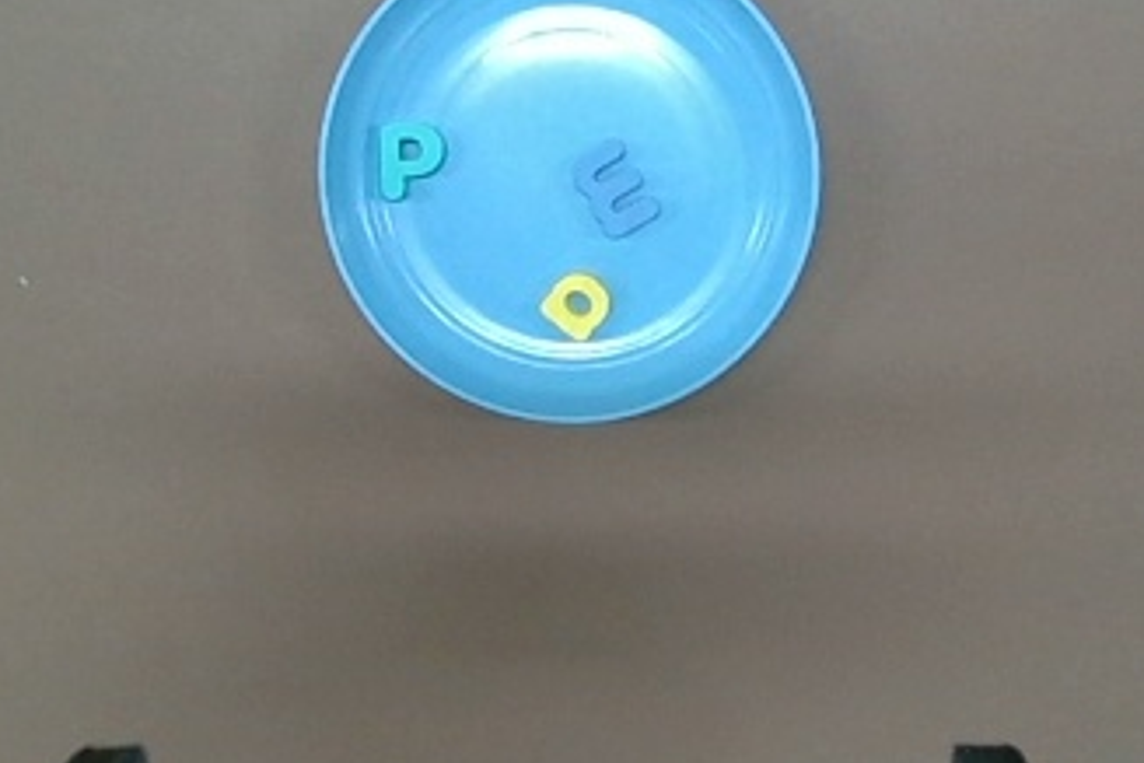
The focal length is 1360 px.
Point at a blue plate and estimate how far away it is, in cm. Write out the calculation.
Position in the image: (572, 176)
Opposite edges: (320, 173), (816, 173)
Size in pixels = 816 − 320 = 496 px
Real size ≈ 19.6 cm
Depth = focal length × real size ÷ size in pixels = 1360 × 19.6 ÷ 496 = 53.7 cm
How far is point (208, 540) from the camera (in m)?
0.58
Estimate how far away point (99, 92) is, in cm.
55.1
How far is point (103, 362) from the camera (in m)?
0.57
